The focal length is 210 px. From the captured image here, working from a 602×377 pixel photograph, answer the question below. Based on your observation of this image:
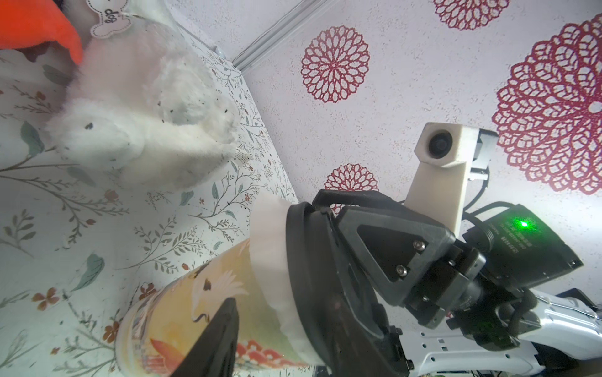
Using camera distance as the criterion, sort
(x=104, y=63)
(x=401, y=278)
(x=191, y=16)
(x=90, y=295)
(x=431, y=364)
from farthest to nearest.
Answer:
1. (x=191, y=16)
2. (x=431, y=364)
3. (x=104, y=63)
4. (x=90, y=295)
5. (x=401, y=278)

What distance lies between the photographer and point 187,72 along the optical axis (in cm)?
15.7

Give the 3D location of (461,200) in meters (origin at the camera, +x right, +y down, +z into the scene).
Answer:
(0.123, 0.009, 0.147)

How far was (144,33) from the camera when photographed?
0.181 meters

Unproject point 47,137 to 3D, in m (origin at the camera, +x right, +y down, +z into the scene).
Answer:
(-0.190, -0.037, 0.167)

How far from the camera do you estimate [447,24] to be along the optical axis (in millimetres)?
550

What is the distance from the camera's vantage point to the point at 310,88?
0.691 metres

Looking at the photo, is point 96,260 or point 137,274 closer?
point 96,260

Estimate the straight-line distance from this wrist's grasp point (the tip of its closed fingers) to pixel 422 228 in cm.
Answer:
9.0

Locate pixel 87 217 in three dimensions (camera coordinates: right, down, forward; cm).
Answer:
(-16.2, 2.4, 17.2)

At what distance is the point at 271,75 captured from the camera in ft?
2.387

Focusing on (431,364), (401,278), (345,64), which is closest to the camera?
(401,278)

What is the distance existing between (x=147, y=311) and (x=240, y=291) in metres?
0.095

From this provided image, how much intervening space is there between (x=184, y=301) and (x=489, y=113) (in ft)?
2.505

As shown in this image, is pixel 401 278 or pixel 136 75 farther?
pixel 136 75

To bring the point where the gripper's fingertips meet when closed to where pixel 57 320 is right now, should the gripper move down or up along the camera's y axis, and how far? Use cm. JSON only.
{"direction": "down", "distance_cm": 3.2}

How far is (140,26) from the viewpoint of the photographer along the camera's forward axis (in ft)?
0.603

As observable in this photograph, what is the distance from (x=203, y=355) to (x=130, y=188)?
204 millimetres

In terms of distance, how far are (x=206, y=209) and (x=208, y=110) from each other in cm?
14.7

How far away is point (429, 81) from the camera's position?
58.0cm

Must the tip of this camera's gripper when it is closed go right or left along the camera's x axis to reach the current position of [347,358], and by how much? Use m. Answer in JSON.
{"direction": "right", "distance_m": 0.020}

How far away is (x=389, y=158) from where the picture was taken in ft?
2.106

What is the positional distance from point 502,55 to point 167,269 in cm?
82.2

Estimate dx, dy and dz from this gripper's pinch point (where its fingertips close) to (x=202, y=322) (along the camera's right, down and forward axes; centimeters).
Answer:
(-4.5, 1.7, 1.7)

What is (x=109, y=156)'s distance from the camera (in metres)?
0.163

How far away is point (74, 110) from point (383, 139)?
0.669m

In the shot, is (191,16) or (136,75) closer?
(136,75)
